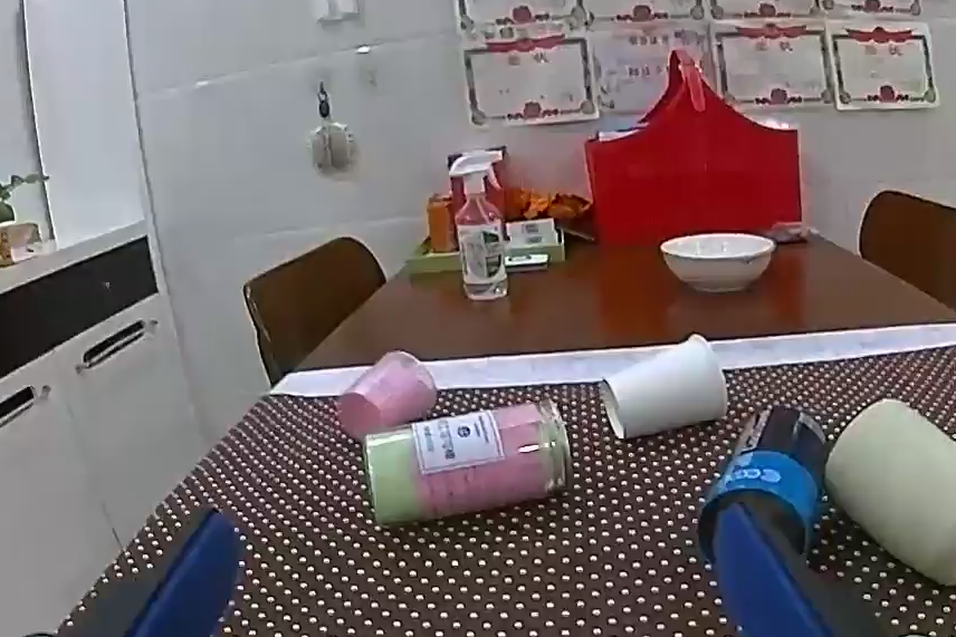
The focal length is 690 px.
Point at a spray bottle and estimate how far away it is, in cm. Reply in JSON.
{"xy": [476, 223], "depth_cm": 101.5}
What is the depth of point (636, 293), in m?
0.962
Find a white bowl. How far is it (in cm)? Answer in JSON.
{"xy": [711, 259], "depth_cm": 88.5}
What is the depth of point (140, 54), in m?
1.483
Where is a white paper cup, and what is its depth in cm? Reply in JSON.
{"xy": [668, 389], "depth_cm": 52.4}
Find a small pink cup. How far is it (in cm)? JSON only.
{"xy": [395, 389], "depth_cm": 59.1}
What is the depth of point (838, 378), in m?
0.592
